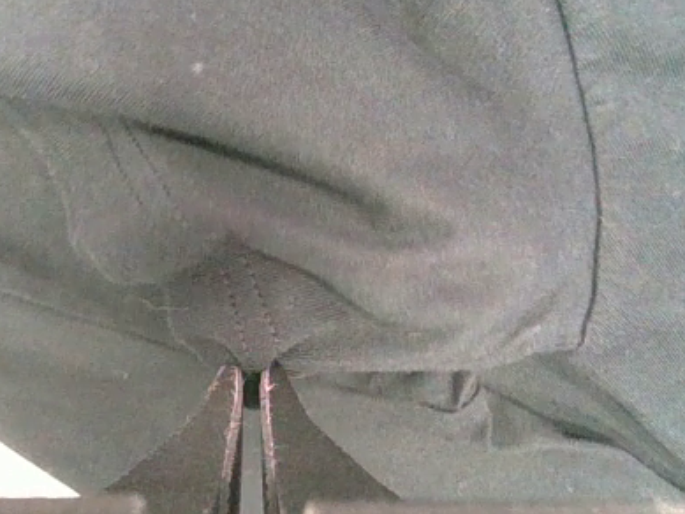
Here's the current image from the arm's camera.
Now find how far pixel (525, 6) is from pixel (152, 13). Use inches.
Approx. 3.1 in.
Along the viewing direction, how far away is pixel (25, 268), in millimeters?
Approx. 173 mm.
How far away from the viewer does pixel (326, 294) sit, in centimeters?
Approx. 16.9 cm.
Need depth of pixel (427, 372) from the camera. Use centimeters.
Approx. 18.6 cm.
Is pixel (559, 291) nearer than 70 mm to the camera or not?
No.
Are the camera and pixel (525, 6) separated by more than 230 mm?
No.
